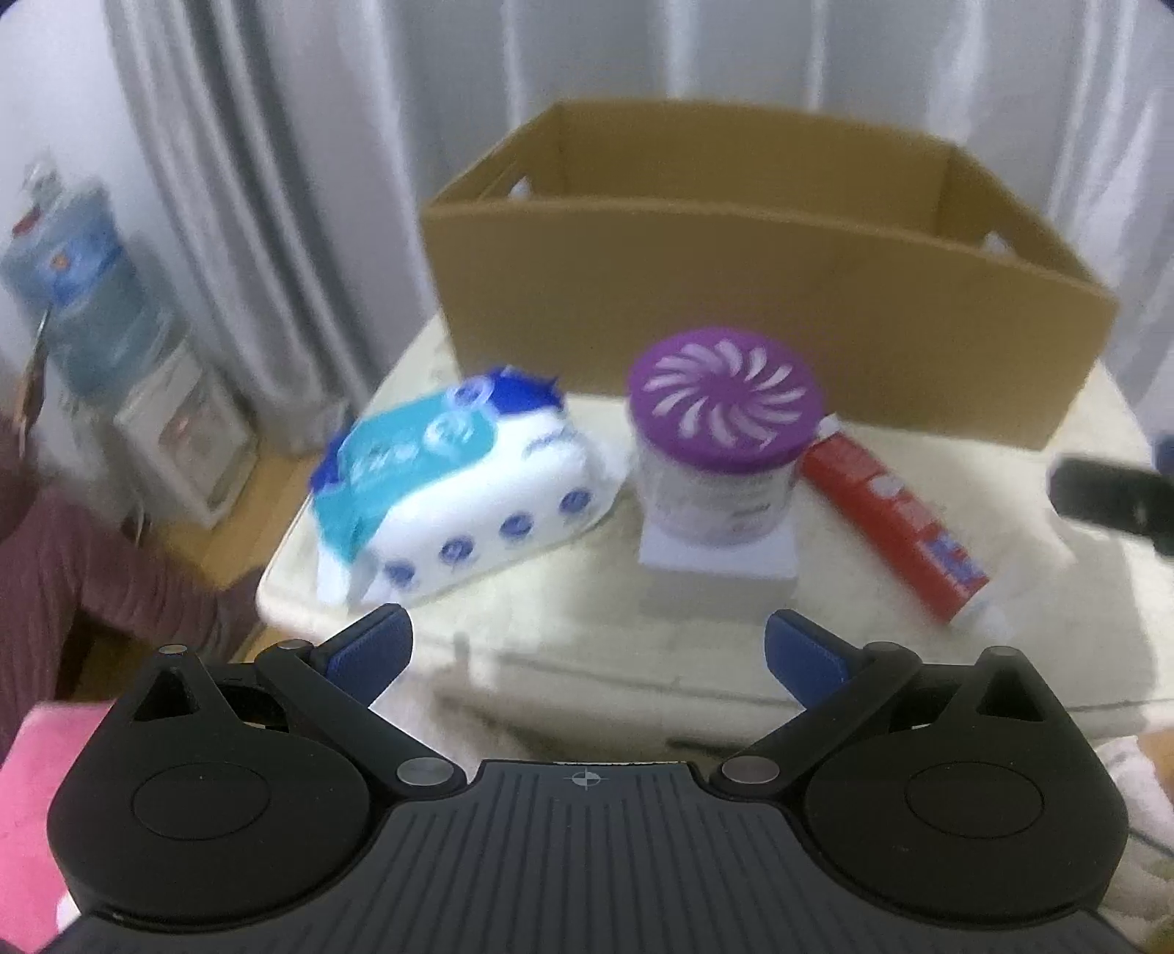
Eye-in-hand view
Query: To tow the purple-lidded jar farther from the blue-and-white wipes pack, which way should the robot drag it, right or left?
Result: Right.
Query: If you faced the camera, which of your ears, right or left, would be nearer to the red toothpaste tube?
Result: Left.
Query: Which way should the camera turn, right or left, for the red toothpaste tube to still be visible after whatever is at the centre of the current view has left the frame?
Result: Right.
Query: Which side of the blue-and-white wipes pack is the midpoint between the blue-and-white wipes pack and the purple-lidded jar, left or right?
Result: Right.
